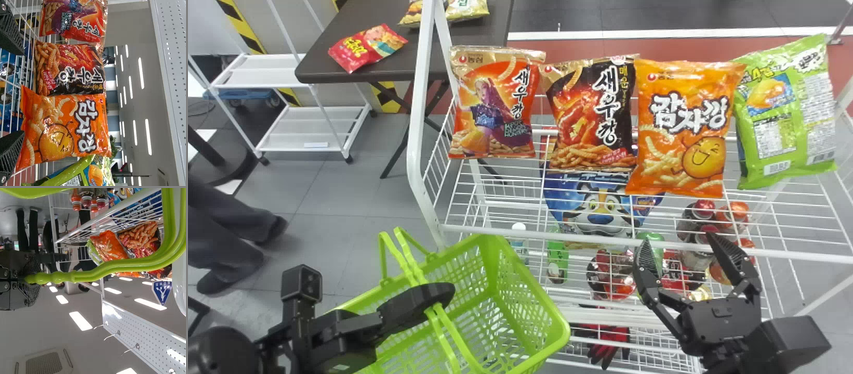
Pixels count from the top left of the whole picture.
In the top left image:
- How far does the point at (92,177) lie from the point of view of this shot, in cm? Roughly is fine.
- Roughly 36 centimeters.
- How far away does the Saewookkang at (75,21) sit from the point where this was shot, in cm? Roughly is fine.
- Close to 44 centimeters.
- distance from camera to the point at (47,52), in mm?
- 379 millimeters.
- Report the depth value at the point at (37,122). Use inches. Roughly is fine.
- Roughly 12 inches from the viewpoint.
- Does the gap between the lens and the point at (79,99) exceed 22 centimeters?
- yes
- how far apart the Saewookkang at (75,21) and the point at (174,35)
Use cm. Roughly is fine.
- They're about 30 centimeters apart.
